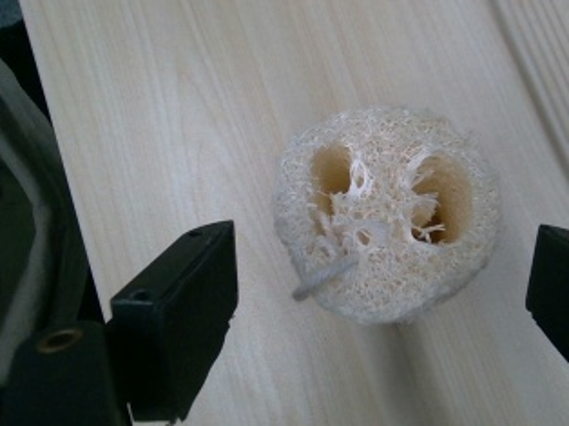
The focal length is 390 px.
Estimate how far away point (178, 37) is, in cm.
19.7
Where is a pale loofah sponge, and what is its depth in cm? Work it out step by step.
Pixel: (388, 194)
Edges: (276, 215), (499, 215)
Size in the image = 499 - 276 = 223 px
True size ~ 5.8 cm
Distance = focal length * true size / size in the image = 390 * 5.8 / 223 = 10.1 cm
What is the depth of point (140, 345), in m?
0.064
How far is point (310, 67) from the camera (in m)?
0.191
